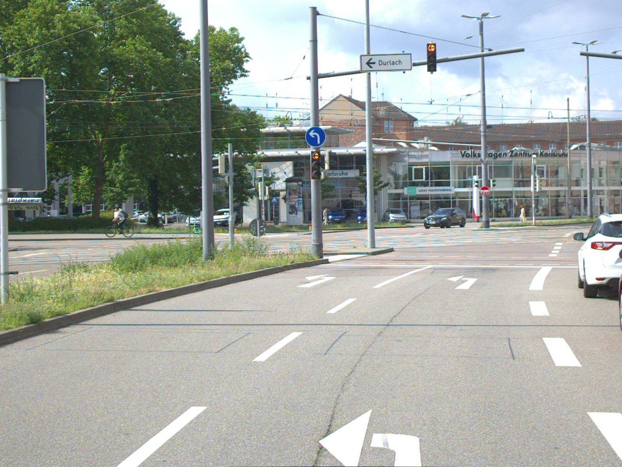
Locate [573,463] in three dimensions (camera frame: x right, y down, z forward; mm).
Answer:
(1594, 1386, 8064)

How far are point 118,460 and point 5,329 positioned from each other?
7.20m

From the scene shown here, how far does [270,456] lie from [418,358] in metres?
5.25

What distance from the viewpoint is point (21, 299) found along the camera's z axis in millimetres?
18348

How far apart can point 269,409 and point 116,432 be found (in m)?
1.42

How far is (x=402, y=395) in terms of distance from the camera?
1088cm

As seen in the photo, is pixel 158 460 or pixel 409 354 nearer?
pixel 158 460

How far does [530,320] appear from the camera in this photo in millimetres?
17916

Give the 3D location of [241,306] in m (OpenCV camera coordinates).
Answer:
(-1.02, 1.06, 19.42)

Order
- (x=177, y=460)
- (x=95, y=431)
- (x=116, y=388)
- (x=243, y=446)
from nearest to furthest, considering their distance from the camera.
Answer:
(x=177, y=460) → (x=243, y=446) → (x=95, y=431) → (x=116, y=388)

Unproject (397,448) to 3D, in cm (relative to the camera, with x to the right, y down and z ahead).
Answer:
(55, 136, 849)

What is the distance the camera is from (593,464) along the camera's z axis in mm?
8022

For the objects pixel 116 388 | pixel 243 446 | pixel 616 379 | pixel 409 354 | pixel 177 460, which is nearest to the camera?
pixel 177 460

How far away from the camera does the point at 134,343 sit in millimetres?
14587

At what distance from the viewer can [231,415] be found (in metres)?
9.72

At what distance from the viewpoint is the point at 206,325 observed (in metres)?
16.6

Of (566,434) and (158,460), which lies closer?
(158,460)

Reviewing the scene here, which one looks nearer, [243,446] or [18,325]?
[243,446]

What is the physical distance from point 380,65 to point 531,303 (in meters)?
18.5

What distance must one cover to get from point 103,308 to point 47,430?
915 cm

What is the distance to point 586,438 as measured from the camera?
881cm

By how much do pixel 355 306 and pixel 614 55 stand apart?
20.9 metres

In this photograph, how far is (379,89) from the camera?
45821mm
